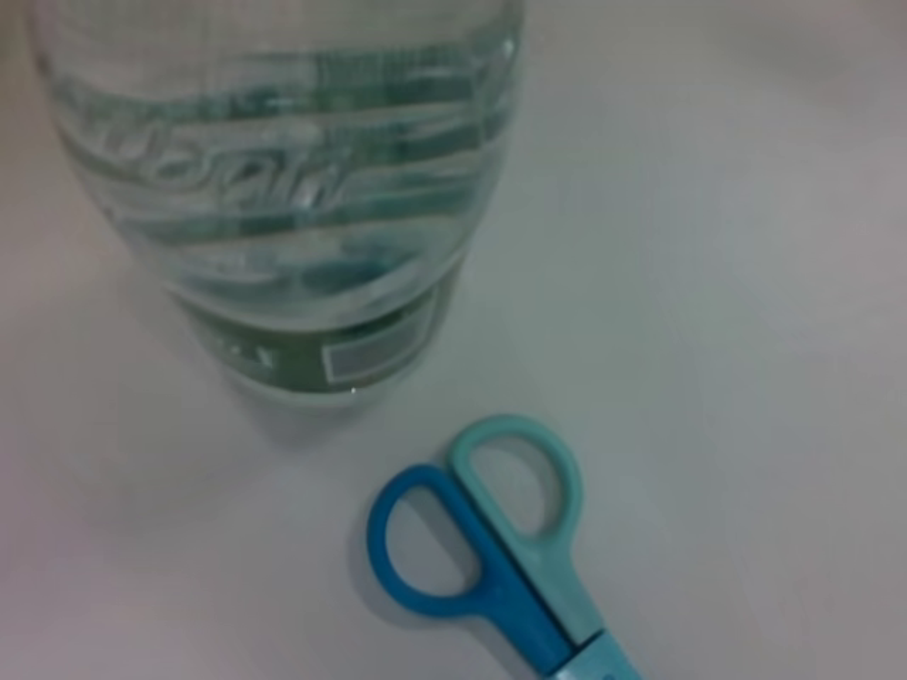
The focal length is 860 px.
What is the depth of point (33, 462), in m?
0.199
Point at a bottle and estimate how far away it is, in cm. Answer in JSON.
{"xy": [294, 156], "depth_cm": 9.3}
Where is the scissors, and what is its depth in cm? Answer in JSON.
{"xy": [530, 594], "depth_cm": 19.9}
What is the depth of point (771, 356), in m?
0.221
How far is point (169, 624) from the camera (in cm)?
19.3
